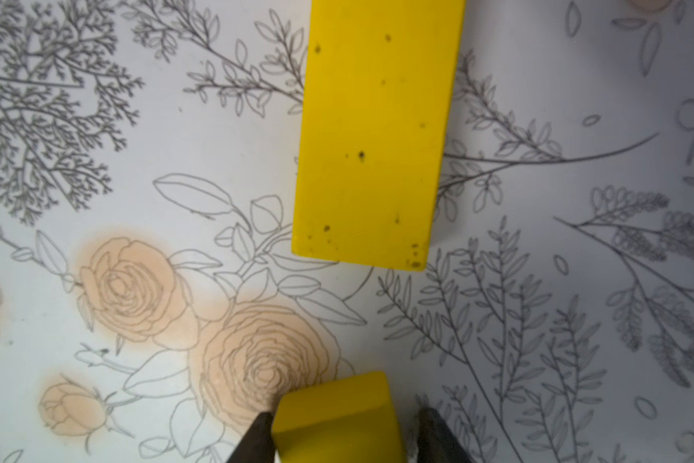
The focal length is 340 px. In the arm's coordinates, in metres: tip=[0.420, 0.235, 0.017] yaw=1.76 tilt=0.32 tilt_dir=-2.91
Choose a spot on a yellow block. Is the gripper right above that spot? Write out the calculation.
Yellow block: pixel (341, 455)
Where the gripper would land: (344, 430)
Error right in the picture ≈ -0.001 m
Error up in the picture ≈ 0.002 m
Picture right, in the arm's axes = (cos(yaw), sin(yaw)) = (cos(1.76), sin(1.76)) = (-0.188, 0.982)
Picture up, in the arm's axes = (-sin(yaw), cos(yaw)) = (-0.982, -0.188)
Move = error right × picture right + error up × picture up = -0.001 × (-0.188, 0.982) + 0.002 × (-0.982, -0.188) = (-0.002, -0.001) m
New position = tip + move = (0.420, 0.235) + (-0.002, -0.001) = (0.418, 0.234) m
Distance to move = √((-0.002)² + (-0.001)²) = 0.002 m
Lined up (within 0.02 m)? 0.002 < 0.02, so yes
